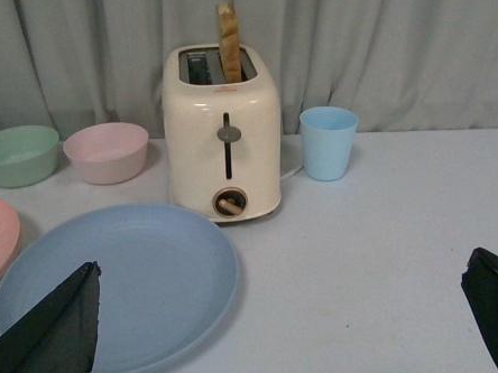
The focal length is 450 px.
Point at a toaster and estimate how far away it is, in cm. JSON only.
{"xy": [223, 128], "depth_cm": 45.3}
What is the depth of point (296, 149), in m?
0.692
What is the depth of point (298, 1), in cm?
60.6
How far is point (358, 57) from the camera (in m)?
0.645
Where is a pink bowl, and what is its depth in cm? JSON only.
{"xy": [104, 165], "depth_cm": 59.2}
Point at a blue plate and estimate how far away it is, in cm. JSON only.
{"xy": [168, 264], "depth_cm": 47.5}
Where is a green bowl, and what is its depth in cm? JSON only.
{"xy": [17, 169], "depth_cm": 59.4}
